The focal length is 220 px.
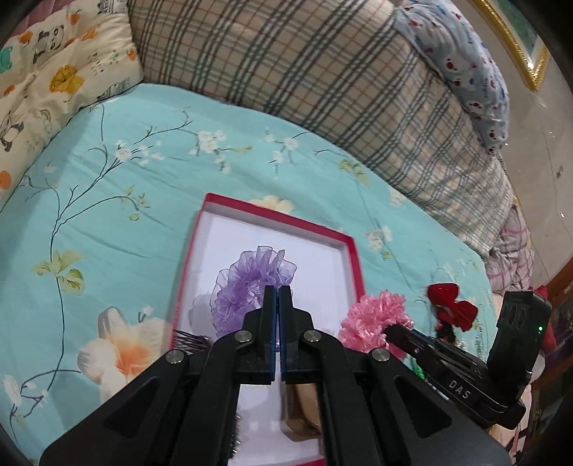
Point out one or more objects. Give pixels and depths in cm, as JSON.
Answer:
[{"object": "red bow", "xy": [451, 308], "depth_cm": 30.5}, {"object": "plaid pillow", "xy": [322, 72], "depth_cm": 30.3}, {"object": "purple ruffled scrunchie", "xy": [247, 283], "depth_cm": 14.9}, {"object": "red-rimmed white box", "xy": [352, 251], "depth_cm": 29.9}, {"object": "pink scrunchie", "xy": [374, 319], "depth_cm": 16.4}]

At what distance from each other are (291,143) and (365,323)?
0.997ft

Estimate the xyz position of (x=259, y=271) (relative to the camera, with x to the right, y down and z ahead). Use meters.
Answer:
(-0.011, 0.025, 0.151)

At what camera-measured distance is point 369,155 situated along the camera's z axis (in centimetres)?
41.5

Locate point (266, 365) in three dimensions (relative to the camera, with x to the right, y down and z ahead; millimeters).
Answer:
(-3, 45, 68)

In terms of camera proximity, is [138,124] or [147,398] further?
[138,124]

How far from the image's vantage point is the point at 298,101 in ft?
1.16

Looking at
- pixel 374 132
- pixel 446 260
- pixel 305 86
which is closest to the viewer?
pixel 305 86

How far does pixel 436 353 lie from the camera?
12.0 cm

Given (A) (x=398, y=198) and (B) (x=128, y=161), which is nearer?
(B) (x=128, y=161)

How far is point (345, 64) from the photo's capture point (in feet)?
0.94

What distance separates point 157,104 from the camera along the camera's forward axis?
288mm

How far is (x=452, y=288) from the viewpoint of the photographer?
340mm

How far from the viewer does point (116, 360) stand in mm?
128

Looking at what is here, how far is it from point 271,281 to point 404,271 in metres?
0.33

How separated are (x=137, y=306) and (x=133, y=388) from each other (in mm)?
147

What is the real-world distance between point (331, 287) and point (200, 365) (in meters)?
0.23

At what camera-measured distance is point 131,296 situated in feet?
0.55
